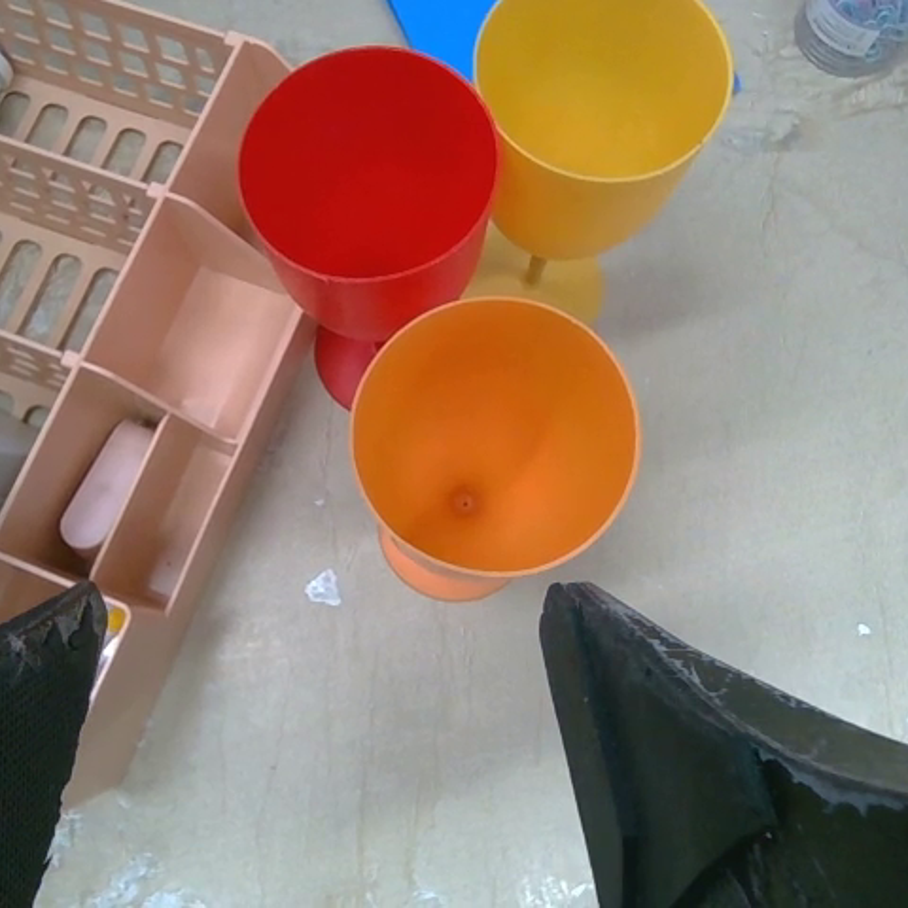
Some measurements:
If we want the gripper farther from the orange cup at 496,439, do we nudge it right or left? left
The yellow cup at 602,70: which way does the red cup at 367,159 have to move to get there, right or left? right
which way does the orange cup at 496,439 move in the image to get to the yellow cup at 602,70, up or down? up
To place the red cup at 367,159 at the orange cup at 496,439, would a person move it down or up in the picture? down
